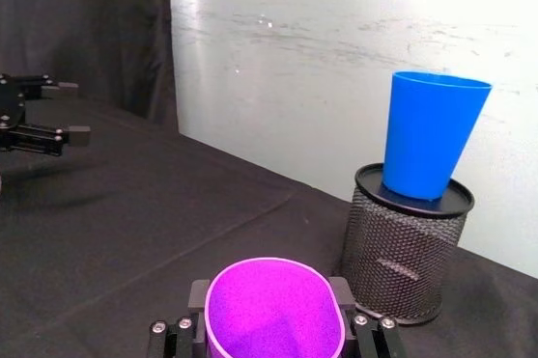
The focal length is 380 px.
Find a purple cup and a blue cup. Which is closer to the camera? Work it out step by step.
Purple cup: pixel (272, 314), depth ≈ 16.8 cm
Blue cup: pixel (436, 109), depth ≈ 23.9 cm
Depths: 16.8 < 23.9
Closer: purple cup
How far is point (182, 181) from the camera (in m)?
0.489
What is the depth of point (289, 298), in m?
0.165
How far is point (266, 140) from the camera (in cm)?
93.2
